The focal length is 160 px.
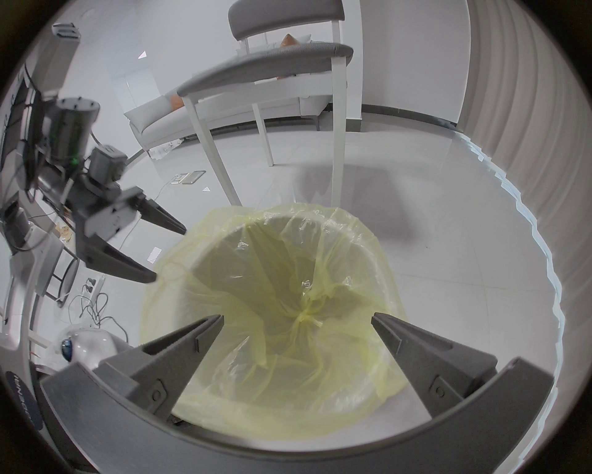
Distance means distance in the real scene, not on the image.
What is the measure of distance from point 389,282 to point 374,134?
120.1 centimetres

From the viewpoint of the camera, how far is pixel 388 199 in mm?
534

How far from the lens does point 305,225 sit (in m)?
0.198

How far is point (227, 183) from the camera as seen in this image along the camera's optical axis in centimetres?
45.9

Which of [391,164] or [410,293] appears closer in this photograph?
[410,293]

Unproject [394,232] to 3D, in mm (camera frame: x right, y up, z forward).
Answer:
(303, 15, 446)

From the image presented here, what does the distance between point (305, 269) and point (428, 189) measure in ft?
2.230

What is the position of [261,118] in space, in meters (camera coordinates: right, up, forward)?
(-0.151, 0.522, 0.592)

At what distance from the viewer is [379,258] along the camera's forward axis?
0.145 metres

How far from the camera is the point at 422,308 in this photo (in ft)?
1.000

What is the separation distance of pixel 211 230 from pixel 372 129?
4.392 ft

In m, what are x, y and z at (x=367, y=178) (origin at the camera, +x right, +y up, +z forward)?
(0.306, 0.253, 0.624)

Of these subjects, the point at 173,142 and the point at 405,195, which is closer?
the point at 405,195

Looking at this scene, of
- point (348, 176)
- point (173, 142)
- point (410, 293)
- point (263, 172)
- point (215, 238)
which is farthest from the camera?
point (173, 142)

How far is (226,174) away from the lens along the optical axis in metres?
0.443

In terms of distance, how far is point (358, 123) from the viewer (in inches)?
36.19

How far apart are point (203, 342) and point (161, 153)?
2716mm

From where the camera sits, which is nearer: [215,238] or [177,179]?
[215,238]

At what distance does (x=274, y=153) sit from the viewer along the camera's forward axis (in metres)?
0.878

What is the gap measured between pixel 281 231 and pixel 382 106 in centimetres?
190.4

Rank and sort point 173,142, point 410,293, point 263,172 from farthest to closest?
point 173,142 > point 263,172 > point 410,293

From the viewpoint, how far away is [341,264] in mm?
180

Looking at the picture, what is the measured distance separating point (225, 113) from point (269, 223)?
1425mm
